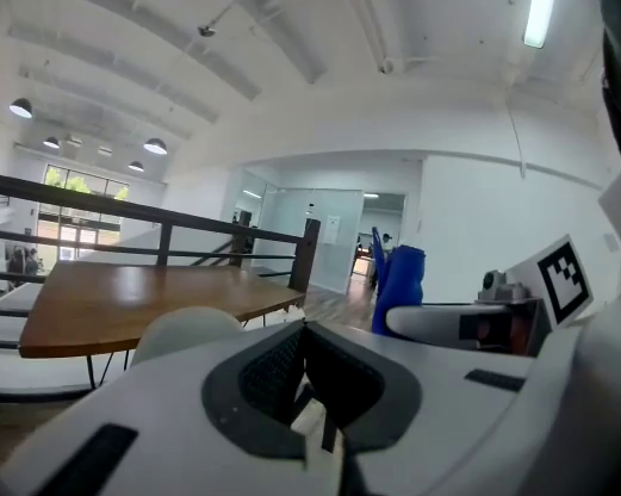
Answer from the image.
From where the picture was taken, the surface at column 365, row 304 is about 344 centimetres away.
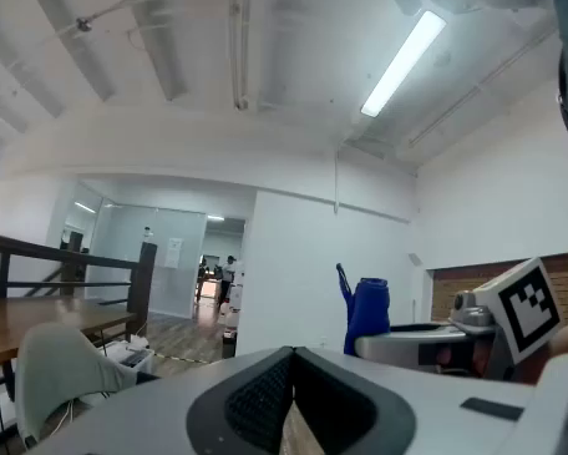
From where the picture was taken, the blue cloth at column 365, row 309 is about 15 centimetres away.
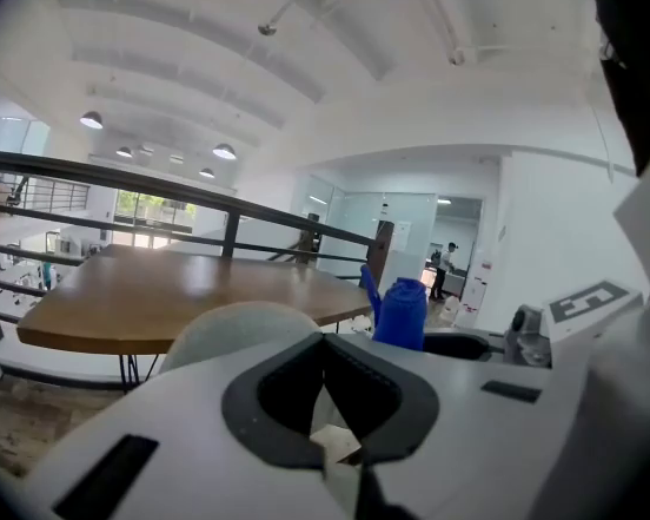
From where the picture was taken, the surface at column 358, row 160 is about 247 centimetres away.
